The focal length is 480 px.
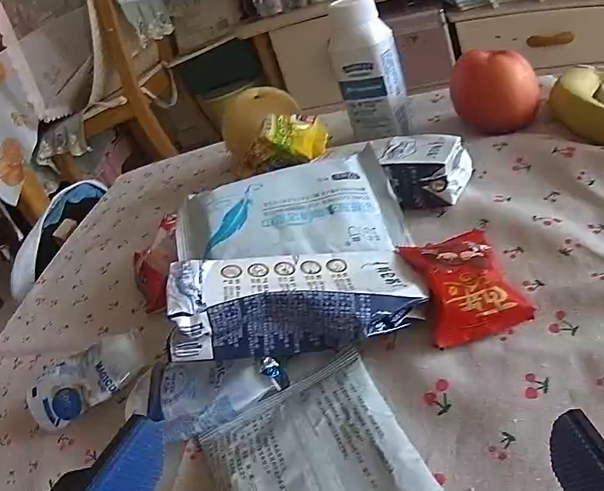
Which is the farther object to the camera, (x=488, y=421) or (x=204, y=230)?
(x=204, y=230)

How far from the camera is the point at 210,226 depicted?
11.65 inches

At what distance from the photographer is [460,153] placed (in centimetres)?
32.1

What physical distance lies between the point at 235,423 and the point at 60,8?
150.9 cm

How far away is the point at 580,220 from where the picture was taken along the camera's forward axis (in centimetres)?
26.0

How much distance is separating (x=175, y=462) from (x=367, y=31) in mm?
336

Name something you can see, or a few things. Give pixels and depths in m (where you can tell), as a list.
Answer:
- banana [602,113]: 0.295 m
- creased blue-and-white bag [281,307]: 0.222 m
- upright white bottle [366,70]: 0.373 m
- yellow pear [257,113]
- red apple [494,90]: 0.344 m
- white pouch [296,214]: 0.291 m

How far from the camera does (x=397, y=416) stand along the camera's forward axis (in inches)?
8.18

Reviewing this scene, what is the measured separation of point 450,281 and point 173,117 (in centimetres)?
167.3

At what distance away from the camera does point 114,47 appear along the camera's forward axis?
1265 millimetres

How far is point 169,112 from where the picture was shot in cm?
171.2

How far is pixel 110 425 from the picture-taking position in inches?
10.62

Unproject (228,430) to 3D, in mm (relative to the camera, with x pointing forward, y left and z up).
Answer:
(229, 39, -93)

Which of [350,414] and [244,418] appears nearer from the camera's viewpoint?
[350,414]

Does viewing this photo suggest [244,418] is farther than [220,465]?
Yes

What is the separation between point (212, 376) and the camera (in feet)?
0.779

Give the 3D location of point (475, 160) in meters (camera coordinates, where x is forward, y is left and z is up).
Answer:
(0.346, -0.131, 0.067)

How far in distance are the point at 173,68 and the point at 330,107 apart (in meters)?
0.592
